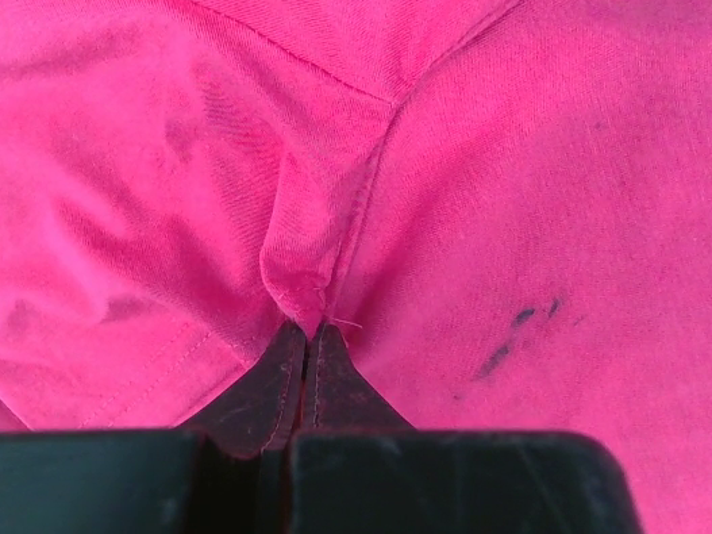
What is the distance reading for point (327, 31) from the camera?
0.13 m

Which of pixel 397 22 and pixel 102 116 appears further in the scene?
pixel 102 116

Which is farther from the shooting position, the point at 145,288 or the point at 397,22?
the point at 145,288

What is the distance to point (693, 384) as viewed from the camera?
148 mm

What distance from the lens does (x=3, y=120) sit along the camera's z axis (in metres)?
0.15

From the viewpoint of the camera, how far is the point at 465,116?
0.13 metres

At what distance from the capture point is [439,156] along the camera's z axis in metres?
0.14

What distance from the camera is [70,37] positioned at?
0.14m

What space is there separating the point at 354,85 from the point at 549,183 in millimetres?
55

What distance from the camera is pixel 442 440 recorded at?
0.03 m

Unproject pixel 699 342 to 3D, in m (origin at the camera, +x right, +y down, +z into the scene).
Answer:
(0.092, 0.020, 0.144)

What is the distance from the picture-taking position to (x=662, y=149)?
12.9 centimetres

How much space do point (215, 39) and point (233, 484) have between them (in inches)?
4.76

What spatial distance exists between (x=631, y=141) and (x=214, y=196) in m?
0.11

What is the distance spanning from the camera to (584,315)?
14.5 cm

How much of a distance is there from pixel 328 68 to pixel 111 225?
7.8cm

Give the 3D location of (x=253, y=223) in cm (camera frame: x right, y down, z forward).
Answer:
(-2.9, -1.2, 15.0)

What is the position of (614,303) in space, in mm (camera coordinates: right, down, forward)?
(68, 10, 143)

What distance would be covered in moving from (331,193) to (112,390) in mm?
110

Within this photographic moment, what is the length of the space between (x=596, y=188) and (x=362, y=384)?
0.08 meters

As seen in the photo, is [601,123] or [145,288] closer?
[601,123]
